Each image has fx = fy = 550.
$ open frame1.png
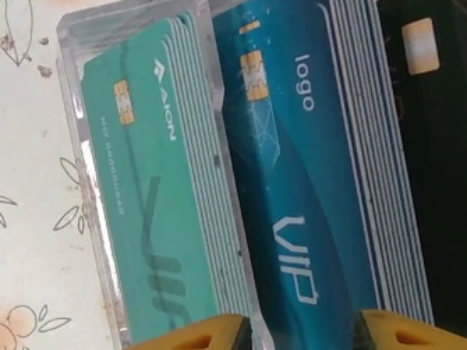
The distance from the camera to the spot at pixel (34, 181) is 7.0 inches.
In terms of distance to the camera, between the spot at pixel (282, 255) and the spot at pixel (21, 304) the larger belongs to the spot at pixel (21, 304).
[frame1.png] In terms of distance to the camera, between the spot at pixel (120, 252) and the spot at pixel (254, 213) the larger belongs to the spot at pixel (120, 252).
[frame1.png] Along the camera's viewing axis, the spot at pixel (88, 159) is 6.9 inches out.
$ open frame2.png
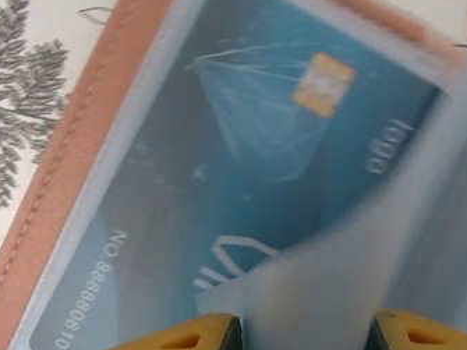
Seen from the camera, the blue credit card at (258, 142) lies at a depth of 4.4 inches.
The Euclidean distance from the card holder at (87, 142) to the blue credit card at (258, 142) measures 1.5 inches.
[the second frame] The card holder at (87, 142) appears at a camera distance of 4.8 inches.
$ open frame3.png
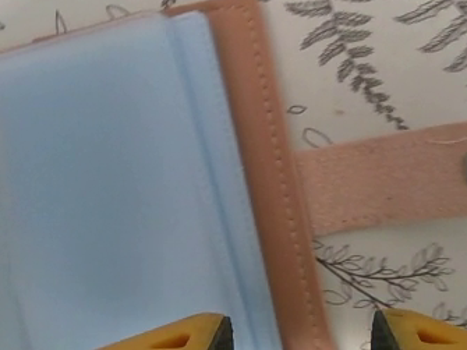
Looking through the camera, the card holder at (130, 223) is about 5.8 inches away.
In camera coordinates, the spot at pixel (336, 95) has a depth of 5.4 inches.
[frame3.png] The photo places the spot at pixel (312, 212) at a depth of 5.4 inches.
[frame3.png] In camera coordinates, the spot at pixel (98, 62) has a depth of 5.7 inches.
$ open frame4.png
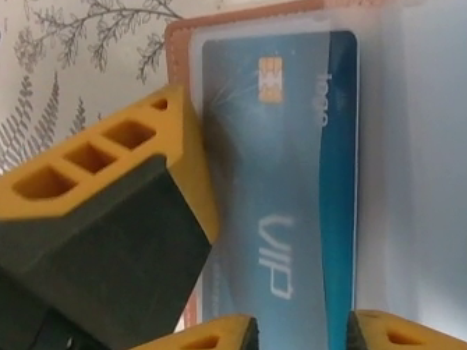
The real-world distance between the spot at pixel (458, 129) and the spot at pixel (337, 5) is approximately 1.6 inches.
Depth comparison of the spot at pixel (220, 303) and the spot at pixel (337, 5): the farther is the spot at pixel (220, 303).
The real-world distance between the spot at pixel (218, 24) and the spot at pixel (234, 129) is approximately 1.2 inches.
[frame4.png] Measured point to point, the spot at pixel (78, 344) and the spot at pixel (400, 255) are 2.9 inches apart.
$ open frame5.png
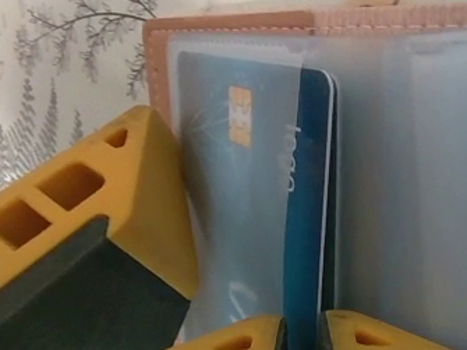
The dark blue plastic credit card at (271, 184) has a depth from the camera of 4.4 inches.
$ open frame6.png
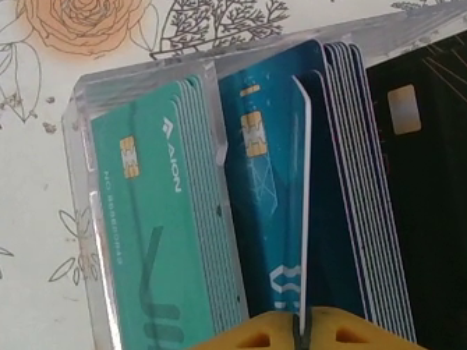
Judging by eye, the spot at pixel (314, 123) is 4.8 inches from the camera.
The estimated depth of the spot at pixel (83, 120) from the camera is 7.1 inches.
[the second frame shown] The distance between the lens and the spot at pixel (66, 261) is 4.9 inches.
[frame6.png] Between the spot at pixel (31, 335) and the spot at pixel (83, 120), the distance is 2.7 inches.
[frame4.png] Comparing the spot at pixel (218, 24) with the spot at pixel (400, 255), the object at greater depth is the spot at pixel (218, 24).
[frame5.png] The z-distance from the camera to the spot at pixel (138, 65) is 5.9 inches.
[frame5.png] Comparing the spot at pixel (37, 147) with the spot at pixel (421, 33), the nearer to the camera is the spot at pixel (421, 33).
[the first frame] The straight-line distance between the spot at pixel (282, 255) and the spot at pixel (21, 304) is 3.7 inches.
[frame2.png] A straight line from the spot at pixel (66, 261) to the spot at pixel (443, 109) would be 3.4 inches long.
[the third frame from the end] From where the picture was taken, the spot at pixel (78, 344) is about 4.9 inches away.
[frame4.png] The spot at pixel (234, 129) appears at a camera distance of 5.8 inches.
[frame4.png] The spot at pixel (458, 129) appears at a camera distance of 4.4 inches.
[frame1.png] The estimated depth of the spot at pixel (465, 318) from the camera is 4.5 inches.
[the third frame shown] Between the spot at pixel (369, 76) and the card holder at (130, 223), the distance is 2.8 inches.
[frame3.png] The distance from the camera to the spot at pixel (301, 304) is 5.5 inches.
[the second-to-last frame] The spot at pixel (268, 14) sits 4.2 inches from the camera.
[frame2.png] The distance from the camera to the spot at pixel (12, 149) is 4.9 inches.
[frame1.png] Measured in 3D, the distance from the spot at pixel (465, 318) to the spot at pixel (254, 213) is 2.1 inches.
